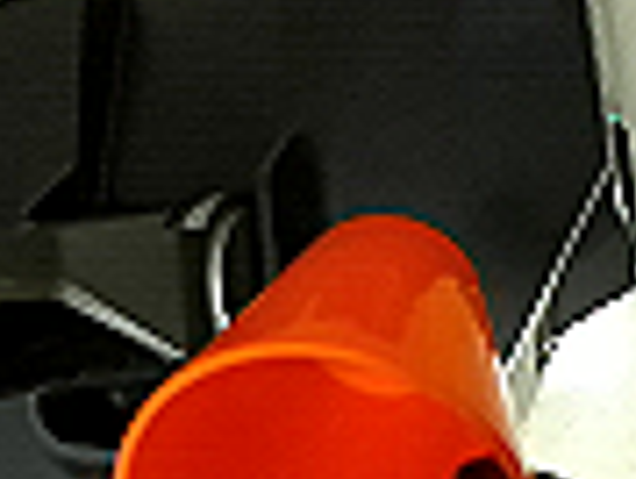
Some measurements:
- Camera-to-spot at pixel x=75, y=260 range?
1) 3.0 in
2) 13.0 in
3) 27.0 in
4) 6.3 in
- 2)
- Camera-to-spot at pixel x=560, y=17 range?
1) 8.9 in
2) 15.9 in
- 2)
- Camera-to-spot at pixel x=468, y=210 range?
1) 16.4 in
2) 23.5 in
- 1)
